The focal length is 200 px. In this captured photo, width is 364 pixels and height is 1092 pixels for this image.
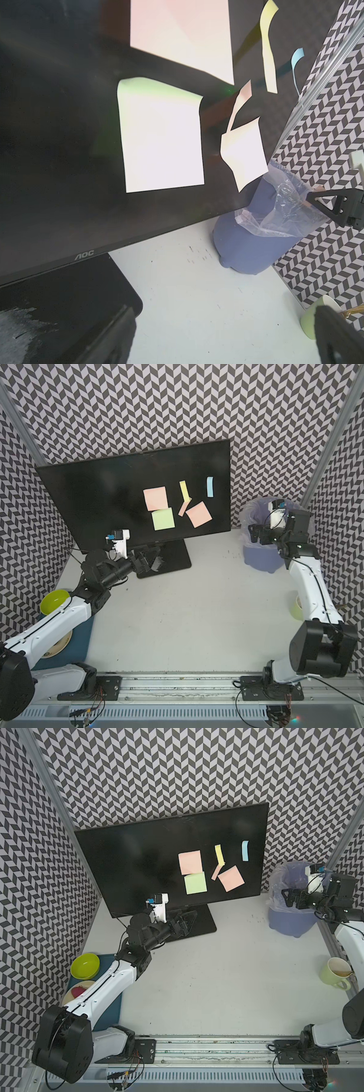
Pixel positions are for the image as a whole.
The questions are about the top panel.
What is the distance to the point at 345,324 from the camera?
0.205 ft

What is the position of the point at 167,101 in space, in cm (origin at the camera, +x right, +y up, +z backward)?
(-1.0, 5.9, -16.9)

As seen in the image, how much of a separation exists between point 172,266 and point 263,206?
0.248 m

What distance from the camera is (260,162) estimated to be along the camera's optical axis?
286 mm

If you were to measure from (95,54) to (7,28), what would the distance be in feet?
0.117

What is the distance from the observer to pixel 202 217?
0.314m

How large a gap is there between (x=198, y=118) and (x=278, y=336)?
53.9 cm

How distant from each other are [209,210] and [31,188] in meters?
0.229

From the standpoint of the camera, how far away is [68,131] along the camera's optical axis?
13.6 cm

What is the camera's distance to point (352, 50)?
58.3 cm

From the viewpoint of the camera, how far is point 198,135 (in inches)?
8.39

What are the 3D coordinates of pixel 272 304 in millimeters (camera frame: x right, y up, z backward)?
(256, -325, -533)

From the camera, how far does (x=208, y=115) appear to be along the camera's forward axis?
0.209 meters

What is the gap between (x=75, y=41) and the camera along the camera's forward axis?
11.7 cm

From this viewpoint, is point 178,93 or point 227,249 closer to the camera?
point 178,93

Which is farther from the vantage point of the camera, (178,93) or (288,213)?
(288,213)

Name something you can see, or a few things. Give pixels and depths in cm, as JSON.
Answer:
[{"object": "green square", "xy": [162, 139], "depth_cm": 18.5}]

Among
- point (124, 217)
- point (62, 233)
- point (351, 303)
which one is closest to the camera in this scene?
point (62, 233)
